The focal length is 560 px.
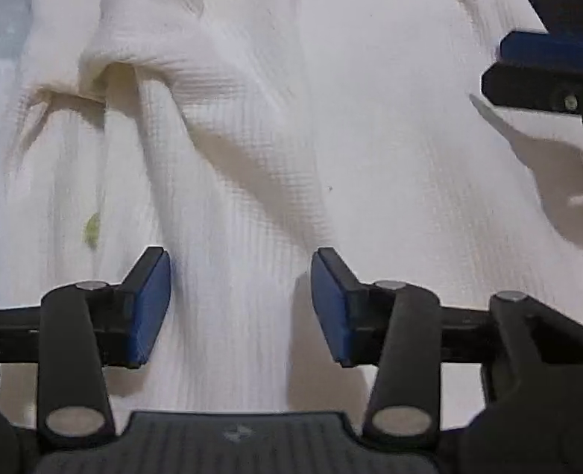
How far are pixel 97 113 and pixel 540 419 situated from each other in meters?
0.171

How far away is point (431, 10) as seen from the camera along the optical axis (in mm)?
266

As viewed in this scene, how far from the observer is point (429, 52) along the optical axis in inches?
9.92

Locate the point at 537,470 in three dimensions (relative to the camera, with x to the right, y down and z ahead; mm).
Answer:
(29, 28, 57)

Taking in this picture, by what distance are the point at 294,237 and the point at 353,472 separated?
0.121 metres

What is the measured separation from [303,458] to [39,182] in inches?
5.76

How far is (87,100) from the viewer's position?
0.611 ft

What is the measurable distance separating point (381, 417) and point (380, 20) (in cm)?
22.4

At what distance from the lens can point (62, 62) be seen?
18.8 cm

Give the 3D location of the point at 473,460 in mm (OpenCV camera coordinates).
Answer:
(22, 27, 60)

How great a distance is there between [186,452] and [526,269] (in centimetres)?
17.5

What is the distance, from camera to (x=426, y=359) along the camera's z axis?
0.280 feet

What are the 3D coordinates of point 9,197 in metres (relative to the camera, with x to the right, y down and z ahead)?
(-0.093, -0.011, 0.169)

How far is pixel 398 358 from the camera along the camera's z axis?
0.085 m

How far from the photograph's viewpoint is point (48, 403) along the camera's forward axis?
6.9 centimetres

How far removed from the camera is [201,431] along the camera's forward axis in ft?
0.219

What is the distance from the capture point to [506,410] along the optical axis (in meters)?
0.068
